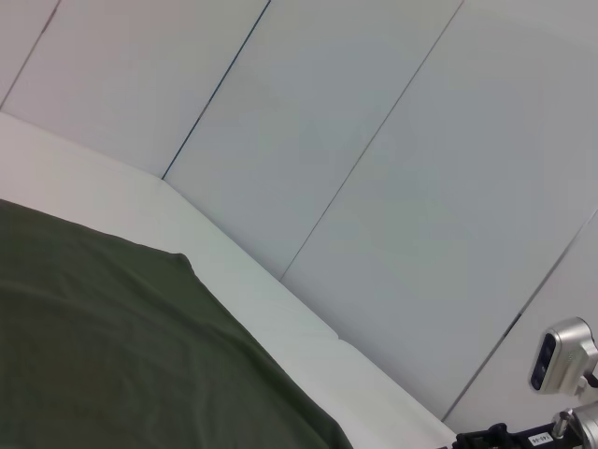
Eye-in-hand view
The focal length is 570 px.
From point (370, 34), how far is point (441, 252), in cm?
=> Best guess: 43.2 cm.
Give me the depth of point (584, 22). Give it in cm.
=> I'd say 89.0 cm.
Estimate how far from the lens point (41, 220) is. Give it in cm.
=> Maybe 62.8 cm.
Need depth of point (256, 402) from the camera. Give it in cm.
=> I'd say 54.1 cm.
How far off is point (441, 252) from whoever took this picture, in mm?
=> Point (441, 252) sits about 946 mm away.
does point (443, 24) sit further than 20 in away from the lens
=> Yes
